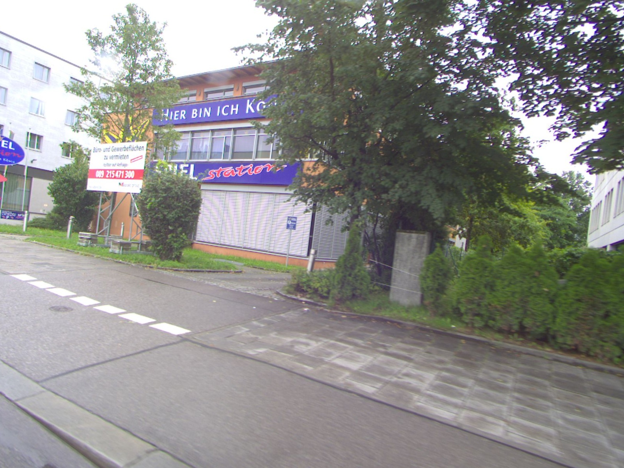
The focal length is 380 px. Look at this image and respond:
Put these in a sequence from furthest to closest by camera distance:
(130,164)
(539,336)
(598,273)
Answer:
1. (130,164)
2. (539,336)
3. (598,273)

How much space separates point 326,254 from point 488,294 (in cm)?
1254

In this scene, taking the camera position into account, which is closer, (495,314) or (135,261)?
(495,314)

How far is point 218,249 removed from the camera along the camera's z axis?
64.2ft

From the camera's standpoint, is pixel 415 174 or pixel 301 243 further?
pixel 301 243

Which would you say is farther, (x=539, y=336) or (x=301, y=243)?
(x=301, y=243)

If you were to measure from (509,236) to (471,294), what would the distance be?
21082 mm

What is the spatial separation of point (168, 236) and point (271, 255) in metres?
7.52

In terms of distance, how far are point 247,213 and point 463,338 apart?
14.4 meters

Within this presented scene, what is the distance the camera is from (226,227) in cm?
1956

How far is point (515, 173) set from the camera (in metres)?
8.65

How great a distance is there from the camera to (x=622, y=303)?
5.09 meters

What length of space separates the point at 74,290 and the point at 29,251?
5.71 metres

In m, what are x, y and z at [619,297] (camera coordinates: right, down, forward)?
(3.89, 0.78, 5.08)

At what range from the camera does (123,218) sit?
23803 mm

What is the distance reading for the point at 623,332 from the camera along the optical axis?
504 cm

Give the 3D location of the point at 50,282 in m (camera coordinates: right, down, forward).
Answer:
(-4.99, 0.88, 7.05)

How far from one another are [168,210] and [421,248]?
22.8ft

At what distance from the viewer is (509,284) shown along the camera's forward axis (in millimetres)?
5745

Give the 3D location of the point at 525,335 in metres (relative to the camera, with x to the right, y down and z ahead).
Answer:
(3.22, 1.48, 5.96)

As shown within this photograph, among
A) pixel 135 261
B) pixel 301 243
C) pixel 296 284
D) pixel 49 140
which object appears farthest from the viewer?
pixel 49 140

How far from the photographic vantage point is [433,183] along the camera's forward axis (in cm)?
749

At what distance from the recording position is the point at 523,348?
548 centimetres
